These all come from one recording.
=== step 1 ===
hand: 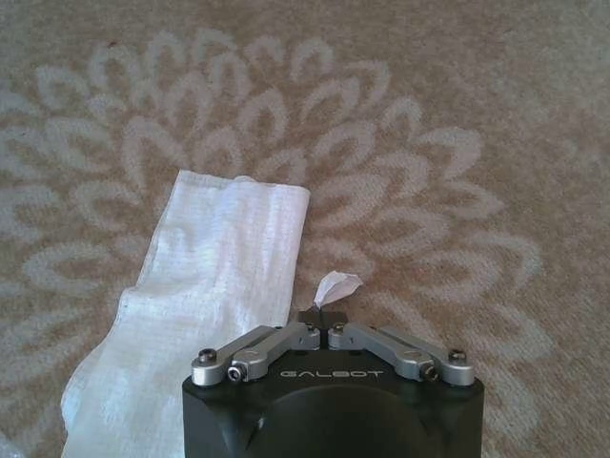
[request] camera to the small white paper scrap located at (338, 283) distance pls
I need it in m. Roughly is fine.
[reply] 0.24 meters
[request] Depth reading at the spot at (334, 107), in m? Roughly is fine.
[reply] 0.30 meters
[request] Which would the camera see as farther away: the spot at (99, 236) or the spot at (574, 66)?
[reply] The spot at (574, 66)
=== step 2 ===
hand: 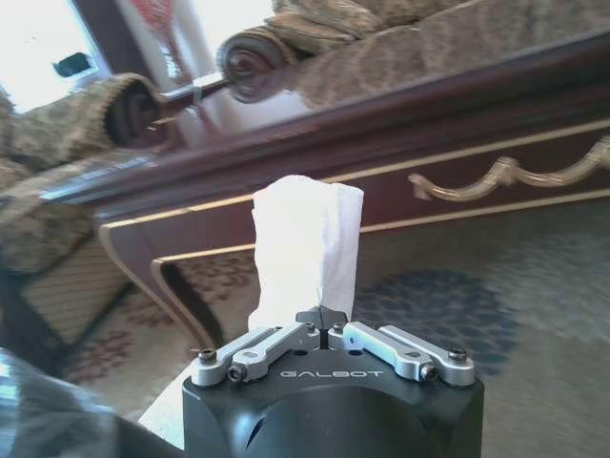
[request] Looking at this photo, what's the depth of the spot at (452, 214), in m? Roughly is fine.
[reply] 0.54 meters
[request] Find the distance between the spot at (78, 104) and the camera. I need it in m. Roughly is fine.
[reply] 1.42 meters
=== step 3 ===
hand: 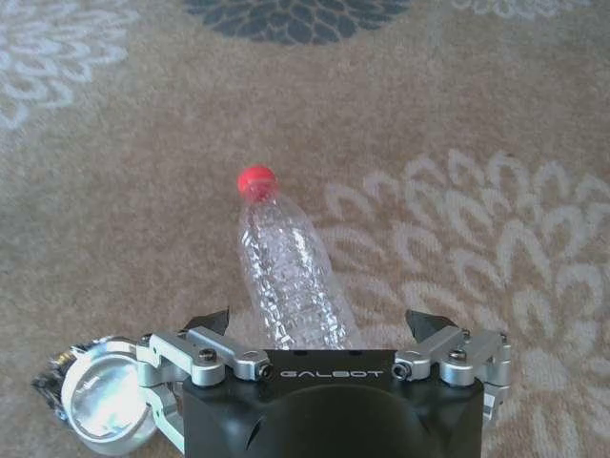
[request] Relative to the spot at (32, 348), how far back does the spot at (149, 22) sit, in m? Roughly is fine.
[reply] 0.25 meters
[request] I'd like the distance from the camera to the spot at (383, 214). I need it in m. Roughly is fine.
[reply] 0.34 meters
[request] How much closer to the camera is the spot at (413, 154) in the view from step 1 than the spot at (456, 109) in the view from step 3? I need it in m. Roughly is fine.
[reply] 0.13 meters
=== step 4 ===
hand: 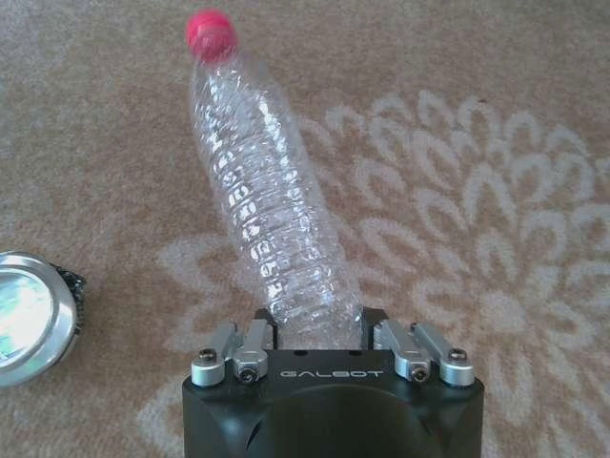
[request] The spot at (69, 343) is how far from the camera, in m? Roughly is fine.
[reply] 0.20 meters
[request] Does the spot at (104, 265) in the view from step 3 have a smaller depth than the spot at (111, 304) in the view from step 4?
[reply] No
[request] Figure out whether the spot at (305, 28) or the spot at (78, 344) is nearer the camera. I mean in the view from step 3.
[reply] The spot at (78, 344)
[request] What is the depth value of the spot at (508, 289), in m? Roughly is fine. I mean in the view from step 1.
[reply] 0.25 meters
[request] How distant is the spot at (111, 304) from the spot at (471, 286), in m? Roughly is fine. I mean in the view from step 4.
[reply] 0.24 meters
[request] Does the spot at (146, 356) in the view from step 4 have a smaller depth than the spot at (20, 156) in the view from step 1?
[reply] Yes
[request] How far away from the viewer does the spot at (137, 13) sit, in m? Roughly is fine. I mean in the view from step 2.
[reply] 2.65 meters
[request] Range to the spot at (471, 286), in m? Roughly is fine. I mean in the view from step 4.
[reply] 0.26 meters
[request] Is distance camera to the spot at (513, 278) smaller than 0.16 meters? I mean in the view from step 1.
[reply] No
